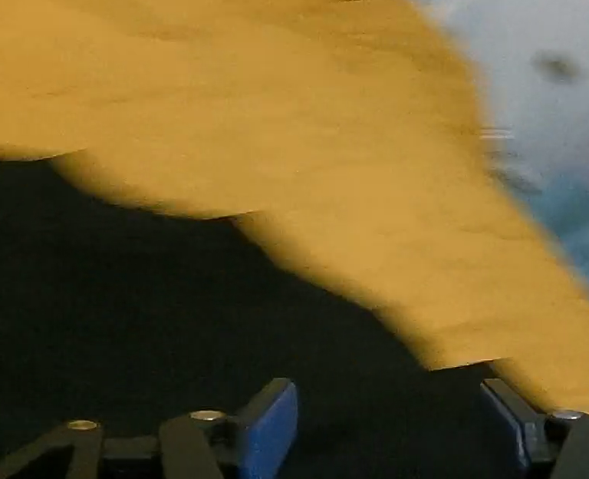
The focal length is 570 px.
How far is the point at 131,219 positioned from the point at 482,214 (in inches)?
26.22

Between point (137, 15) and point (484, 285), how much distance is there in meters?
0.599

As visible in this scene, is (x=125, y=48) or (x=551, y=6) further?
(x=551, y=6)

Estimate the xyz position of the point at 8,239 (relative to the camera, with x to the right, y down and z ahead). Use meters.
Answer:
(-0.168, -0.001, 0.304)

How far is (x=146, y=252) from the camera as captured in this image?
36.7cm

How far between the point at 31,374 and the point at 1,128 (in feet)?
0.669

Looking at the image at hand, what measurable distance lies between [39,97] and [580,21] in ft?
5.698

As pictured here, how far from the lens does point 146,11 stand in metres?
0.790

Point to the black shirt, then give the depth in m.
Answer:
(39, 295), 0.299 m

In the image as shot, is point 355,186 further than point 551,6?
No

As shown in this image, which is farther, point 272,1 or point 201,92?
point 272,1

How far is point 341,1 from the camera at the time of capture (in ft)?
4.259

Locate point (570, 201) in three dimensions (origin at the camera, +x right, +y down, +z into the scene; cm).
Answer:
(92.8, -13.5, 178.0)

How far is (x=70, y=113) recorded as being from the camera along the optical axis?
454mm

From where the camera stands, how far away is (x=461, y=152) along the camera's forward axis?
3.917 ft

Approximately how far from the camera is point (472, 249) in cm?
74.2

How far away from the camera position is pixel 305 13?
3.951 feet

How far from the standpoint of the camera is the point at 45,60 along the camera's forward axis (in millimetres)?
510
